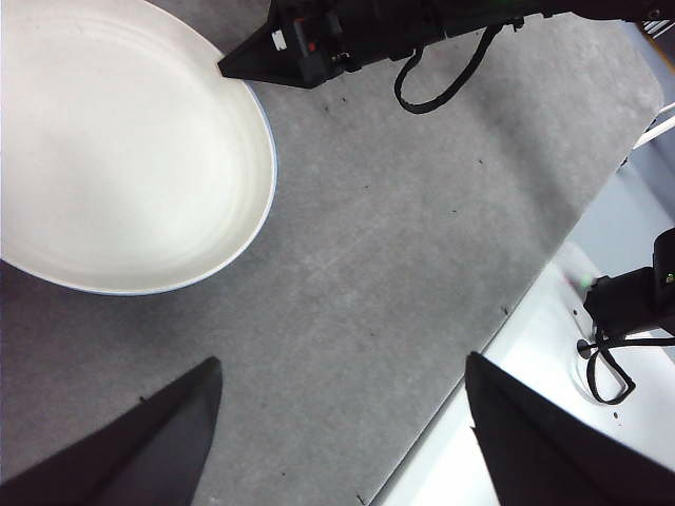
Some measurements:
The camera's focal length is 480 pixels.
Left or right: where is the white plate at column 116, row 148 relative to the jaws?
left
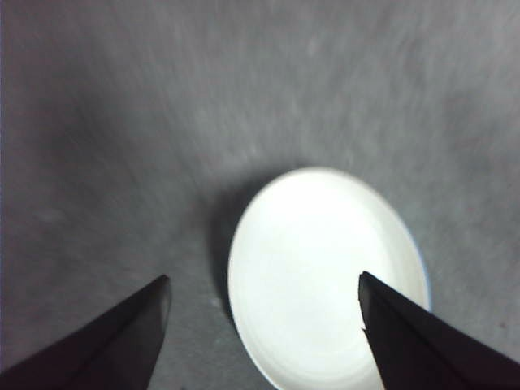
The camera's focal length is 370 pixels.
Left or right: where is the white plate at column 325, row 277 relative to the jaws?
right
